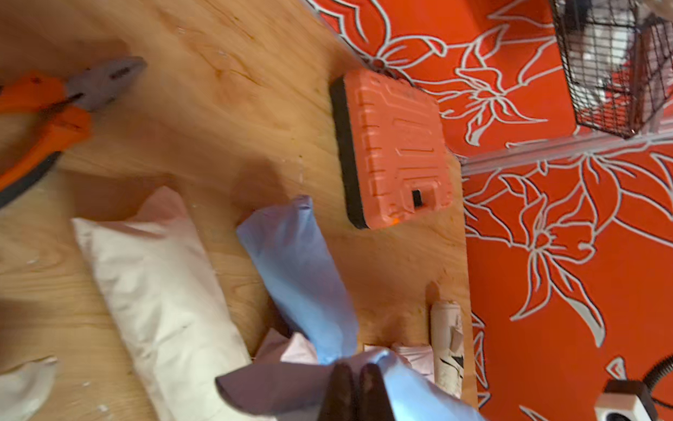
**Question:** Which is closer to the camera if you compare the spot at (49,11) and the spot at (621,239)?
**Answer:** spot at (49,11)

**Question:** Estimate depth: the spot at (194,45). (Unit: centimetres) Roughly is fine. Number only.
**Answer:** 32

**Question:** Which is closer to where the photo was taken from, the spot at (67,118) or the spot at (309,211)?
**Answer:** spot at (67,118)

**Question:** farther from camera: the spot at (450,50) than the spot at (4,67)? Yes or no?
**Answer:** Yes

